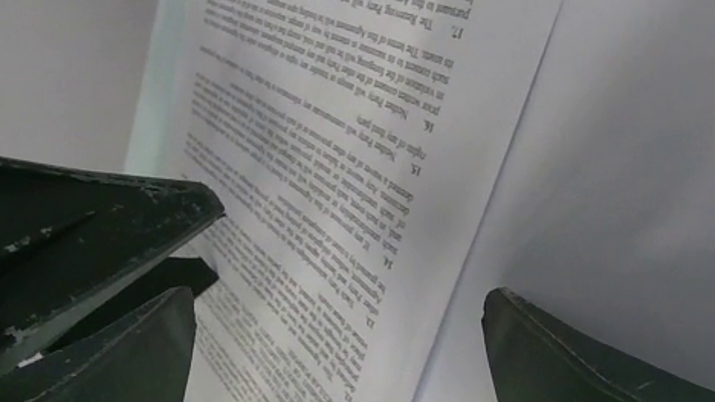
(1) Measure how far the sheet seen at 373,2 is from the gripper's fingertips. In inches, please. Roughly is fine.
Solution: 4
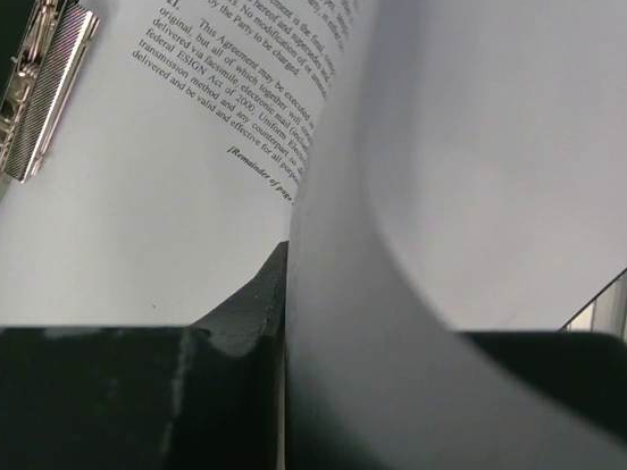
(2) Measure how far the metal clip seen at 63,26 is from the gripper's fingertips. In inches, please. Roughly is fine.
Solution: 5
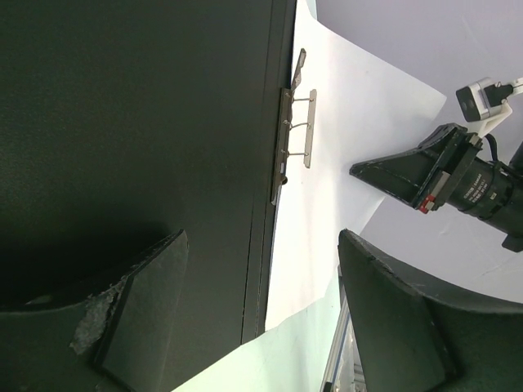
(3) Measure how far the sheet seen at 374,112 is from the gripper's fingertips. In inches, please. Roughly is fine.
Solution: 12
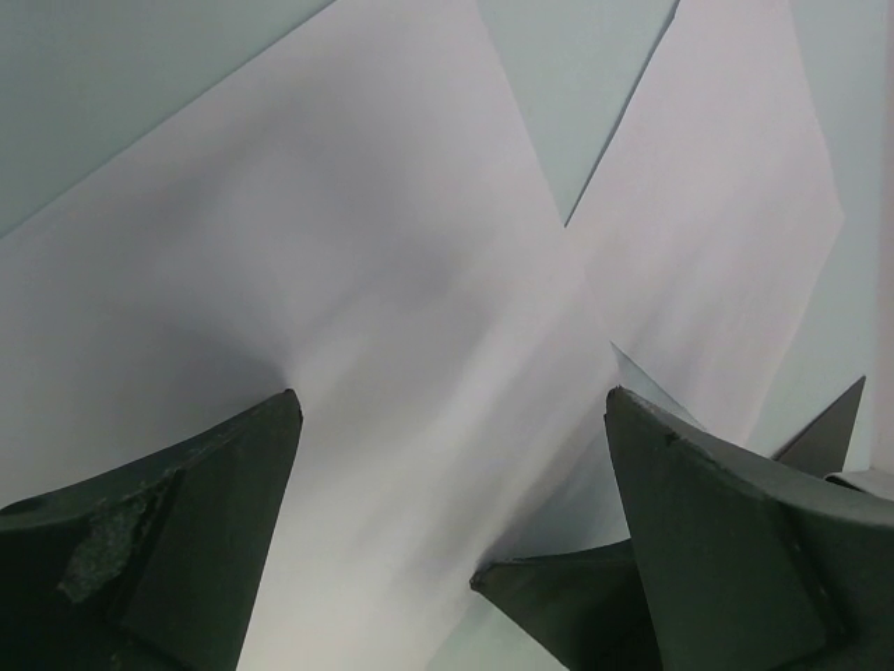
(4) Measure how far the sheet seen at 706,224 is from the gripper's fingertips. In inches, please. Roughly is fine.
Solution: 8
